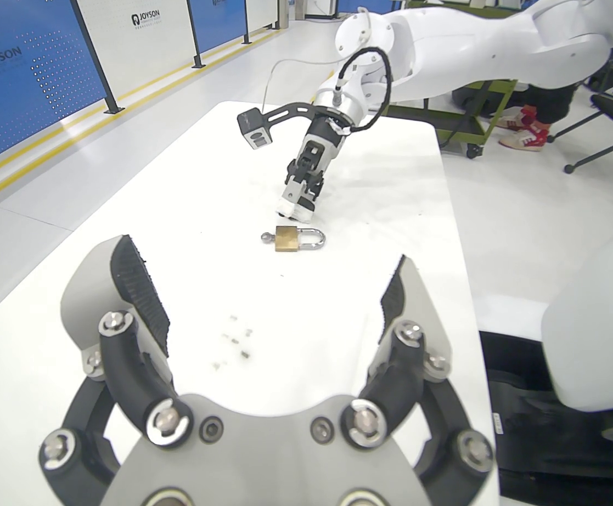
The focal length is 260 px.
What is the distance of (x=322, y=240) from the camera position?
1.317 ft

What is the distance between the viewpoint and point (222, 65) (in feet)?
9.66

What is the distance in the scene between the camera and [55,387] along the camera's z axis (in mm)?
231

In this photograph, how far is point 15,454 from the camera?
0.617 feet

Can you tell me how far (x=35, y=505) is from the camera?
6.67 inches

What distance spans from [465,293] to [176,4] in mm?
3451

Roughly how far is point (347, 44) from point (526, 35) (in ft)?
0.66

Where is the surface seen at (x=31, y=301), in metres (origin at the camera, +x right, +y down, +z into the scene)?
(-0.360, 0.065, 0.290)

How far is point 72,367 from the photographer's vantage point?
0.25 metres

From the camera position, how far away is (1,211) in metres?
1.17

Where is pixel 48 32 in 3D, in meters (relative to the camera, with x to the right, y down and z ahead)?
(-1.679, -1.461, 1.339)

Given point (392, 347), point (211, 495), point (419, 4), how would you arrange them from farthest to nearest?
1. point (419, 4)
2. point (392, 347)
3. point (211, 495)

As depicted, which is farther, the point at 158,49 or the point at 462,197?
the point at 158,49

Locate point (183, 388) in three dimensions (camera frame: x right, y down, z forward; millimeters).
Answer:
(-121, 135, 247)

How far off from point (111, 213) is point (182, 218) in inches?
5.10

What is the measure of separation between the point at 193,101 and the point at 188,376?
2.64 metres

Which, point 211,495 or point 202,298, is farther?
point 202,298

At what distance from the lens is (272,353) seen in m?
0.28

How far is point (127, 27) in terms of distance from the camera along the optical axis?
6.117 feet

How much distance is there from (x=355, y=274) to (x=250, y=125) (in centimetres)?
24.8

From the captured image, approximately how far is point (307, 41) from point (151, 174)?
452.5 cm

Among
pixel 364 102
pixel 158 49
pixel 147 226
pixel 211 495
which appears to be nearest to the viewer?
pixel 211 495

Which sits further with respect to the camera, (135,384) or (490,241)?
(490,241)
